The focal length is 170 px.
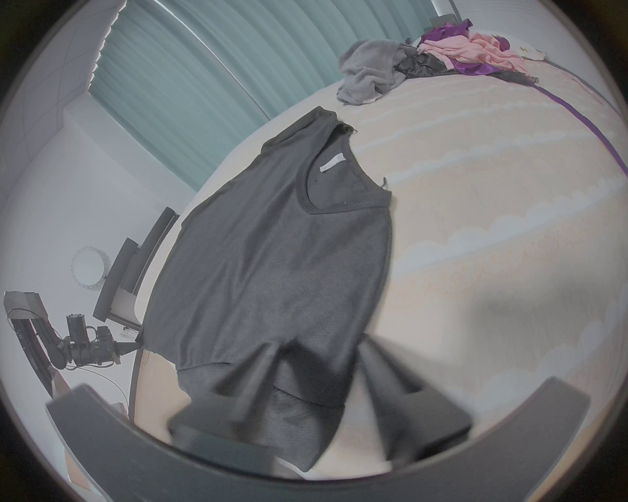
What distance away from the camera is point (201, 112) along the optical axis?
122.5 cm

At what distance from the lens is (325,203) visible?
6.02 inches

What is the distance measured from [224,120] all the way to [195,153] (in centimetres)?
66.3

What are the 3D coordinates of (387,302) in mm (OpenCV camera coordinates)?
(39, 28, 84)

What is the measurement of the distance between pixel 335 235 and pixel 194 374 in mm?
230

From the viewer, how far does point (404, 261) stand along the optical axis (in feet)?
0.295

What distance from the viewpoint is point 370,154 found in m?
0.162

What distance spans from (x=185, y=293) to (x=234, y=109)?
1.798m

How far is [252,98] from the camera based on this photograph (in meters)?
1.142

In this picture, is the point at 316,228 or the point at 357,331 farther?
the point at 316,228

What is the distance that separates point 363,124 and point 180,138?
7.765 feet

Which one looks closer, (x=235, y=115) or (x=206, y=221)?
(x=206, y=221)

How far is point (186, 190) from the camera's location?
2037mm

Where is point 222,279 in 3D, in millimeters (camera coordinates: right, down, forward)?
(-107, 34, 181)

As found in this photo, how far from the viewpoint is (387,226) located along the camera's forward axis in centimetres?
10.6

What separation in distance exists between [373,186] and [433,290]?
0.309ft

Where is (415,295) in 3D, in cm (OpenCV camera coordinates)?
(5.2, 2.3, 7.7)

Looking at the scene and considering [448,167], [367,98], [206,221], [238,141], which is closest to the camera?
[448,167]

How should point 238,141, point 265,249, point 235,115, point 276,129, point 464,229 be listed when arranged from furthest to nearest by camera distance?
point 238,141 > point 235,115 > point 276,129 > point 265,249 > point 464,229

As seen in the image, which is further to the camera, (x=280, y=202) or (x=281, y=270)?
(x=280, y=202)

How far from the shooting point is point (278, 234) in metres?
0.168

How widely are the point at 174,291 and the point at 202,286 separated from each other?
15.6 cm

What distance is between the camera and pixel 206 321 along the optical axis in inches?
6.26
